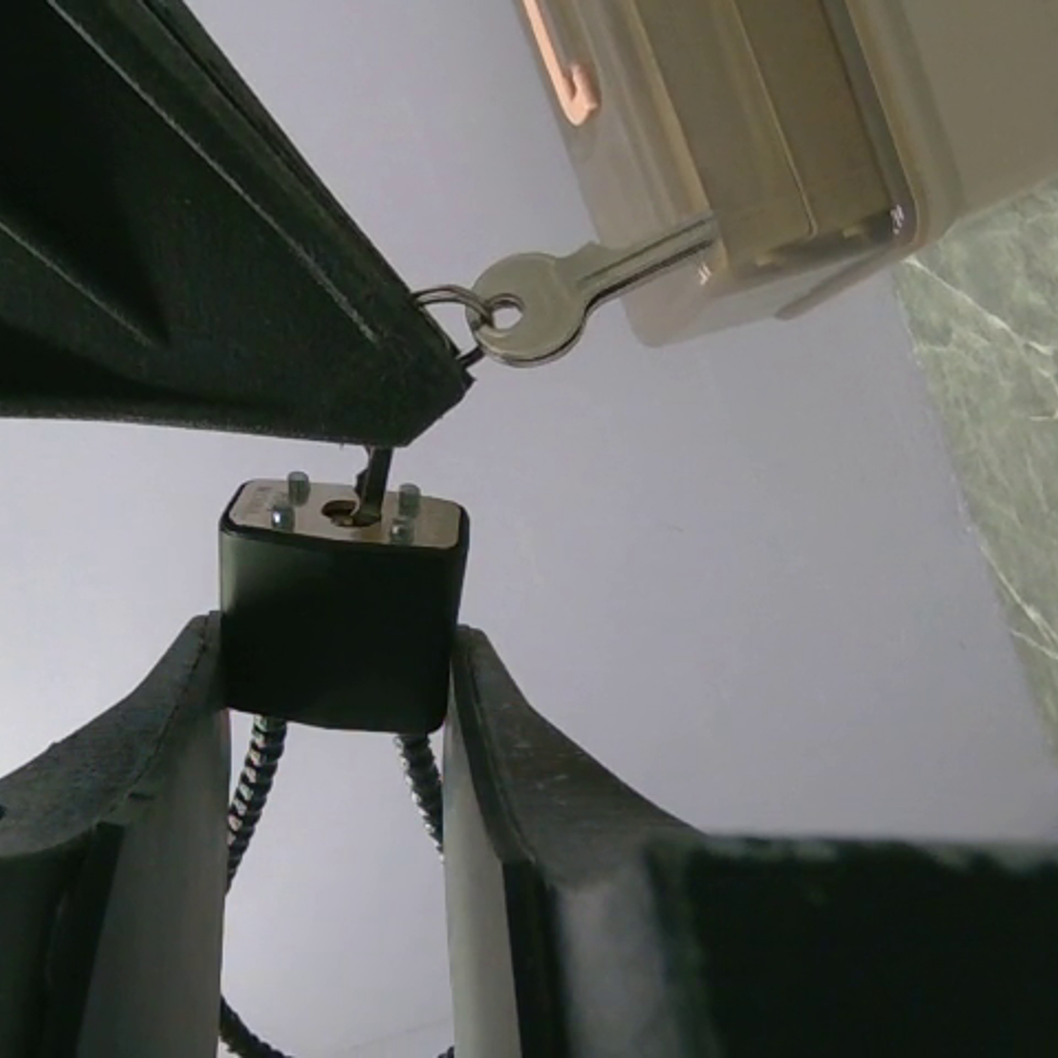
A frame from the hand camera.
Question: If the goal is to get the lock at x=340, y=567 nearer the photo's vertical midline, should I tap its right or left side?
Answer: left

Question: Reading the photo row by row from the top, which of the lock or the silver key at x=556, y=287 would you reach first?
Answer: the silver key

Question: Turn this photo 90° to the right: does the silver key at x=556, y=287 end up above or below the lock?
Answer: below

